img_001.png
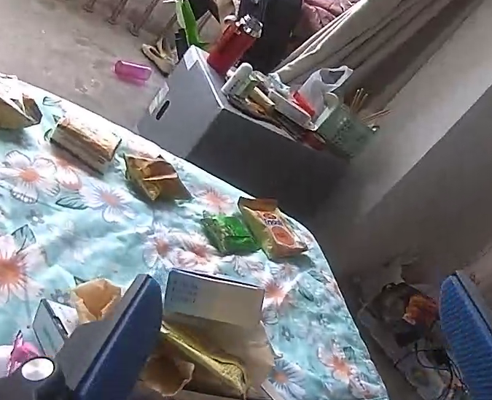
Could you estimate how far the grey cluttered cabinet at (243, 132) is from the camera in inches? The depth is 47.6 in.
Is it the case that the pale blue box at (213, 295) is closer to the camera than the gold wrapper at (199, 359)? No.
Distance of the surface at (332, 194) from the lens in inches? Depth: 64.8 in.
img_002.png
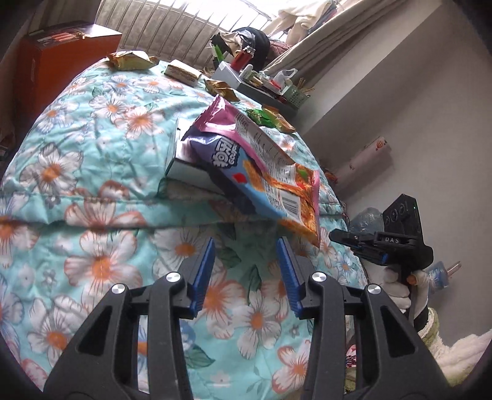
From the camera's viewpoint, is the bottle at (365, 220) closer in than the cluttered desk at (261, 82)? No.
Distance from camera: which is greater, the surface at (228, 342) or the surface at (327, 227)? I'd go with the surface at (327, 227).
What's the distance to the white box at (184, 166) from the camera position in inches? It's about 6.4 in away.
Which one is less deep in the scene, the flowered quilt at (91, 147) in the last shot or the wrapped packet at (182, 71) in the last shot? The flowered quilt is the nearer one.
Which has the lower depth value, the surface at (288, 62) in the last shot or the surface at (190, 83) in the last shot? The surface at (190, 83) in the last shot is in front.
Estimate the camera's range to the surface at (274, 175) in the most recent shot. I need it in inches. Depth: 9.3 in.
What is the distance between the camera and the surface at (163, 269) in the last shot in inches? Around 5.3 in.
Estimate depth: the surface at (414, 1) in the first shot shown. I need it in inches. It's roughly 54.5 in from the lens.
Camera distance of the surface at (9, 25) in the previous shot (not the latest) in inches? Close to 58.4 in.
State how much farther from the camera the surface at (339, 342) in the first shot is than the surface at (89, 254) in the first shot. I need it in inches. Just about 5.9 in.
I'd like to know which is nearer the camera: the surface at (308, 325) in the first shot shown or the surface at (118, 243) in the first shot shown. It's the surface at (118, 243) in the first shot shown.
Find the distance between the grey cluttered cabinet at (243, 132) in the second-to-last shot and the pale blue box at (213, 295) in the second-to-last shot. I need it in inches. Close to 36.6 in.
